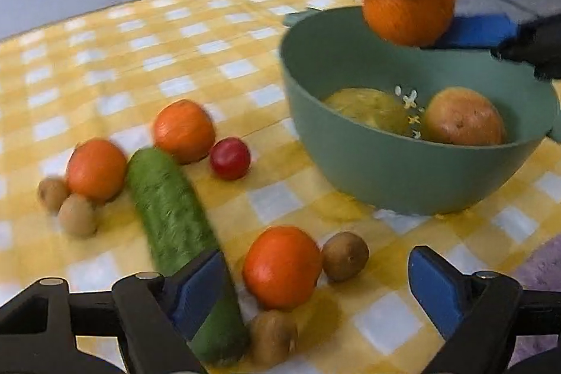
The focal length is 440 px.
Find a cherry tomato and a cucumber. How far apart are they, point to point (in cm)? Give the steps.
Cherry tomato: at (229, 159), depth ≈ 28.5 cm
Cucumber: at (177, 226), depth ≈ 21.5 cm
Gap across the image ≈ 3.6 cm
Depth gap = 28.5 − 21.5 = 7.0 cm
Straight-line distance = √(gap across the image² + depth gap²) = √(3.6² + 7.0²) = 7.9 cm
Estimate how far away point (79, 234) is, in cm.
23.5
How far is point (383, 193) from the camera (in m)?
0.258
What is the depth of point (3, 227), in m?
0.234
